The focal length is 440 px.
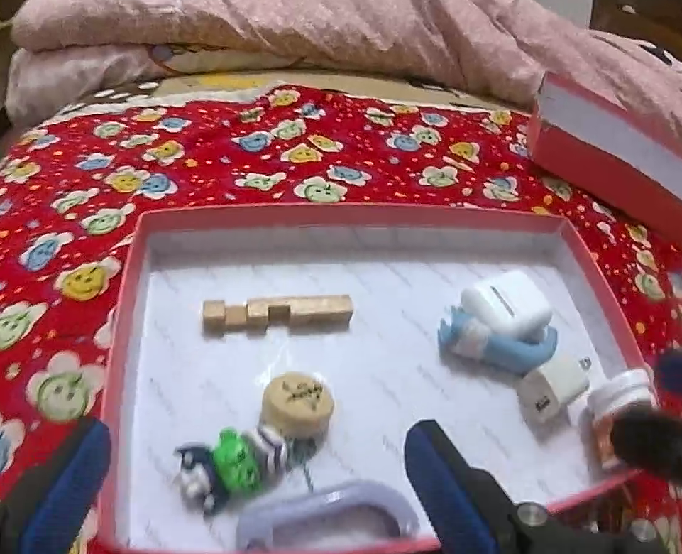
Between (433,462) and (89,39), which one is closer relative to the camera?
(433,462)

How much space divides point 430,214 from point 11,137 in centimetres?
210.4

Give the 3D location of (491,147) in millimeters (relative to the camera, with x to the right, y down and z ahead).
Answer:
(176, -147, 462)

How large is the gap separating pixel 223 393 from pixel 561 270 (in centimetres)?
24.3

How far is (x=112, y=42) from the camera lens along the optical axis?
1.835 ft

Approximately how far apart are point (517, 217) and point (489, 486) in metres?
0.225

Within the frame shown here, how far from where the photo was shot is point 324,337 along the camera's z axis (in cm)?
22.3

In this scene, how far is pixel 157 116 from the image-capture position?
0.433 m

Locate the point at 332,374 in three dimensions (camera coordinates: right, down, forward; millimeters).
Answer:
(-4, 47, 209)

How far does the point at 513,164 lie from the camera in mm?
437

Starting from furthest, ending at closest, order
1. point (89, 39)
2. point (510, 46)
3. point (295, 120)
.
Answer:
1. point (510, 46)
2. point (89, 39)
3. point (295, 120)

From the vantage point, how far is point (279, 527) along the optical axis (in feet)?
0.481

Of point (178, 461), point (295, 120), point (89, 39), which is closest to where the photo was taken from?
point (178, 461)

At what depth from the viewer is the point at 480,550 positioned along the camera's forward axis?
0.070m

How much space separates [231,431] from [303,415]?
0.100ft

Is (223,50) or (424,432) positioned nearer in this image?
(424,432)

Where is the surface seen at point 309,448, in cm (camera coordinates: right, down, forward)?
(-1.2, 7.5, 18.2)

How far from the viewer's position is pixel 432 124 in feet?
1.598

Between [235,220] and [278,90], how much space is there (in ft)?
0.996

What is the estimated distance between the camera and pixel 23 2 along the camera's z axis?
45.46 inches

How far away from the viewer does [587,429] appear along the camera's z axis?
212 millimetres

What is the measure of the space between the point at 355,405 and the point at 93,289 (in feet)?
0.513

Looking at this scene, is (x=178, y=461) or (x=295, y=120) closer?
(x=178, y=461)
